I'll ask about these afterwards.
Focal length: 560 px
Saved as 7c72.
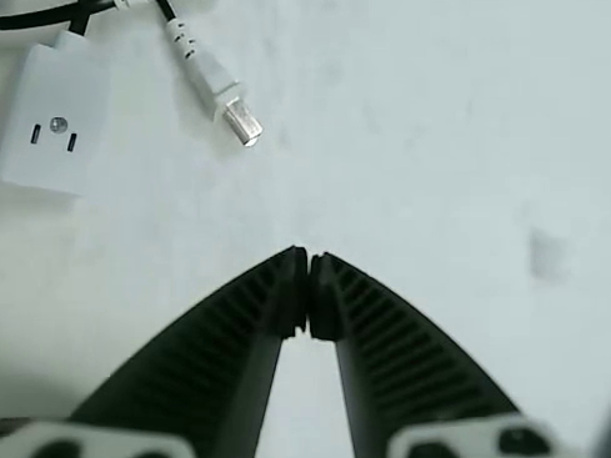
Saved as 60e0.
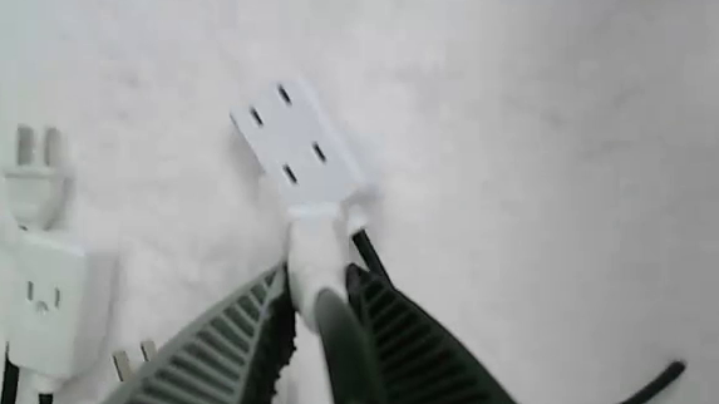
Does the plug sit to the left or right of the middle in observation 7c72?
Left

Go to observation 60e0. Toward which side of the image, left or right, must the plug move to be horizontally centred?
Right

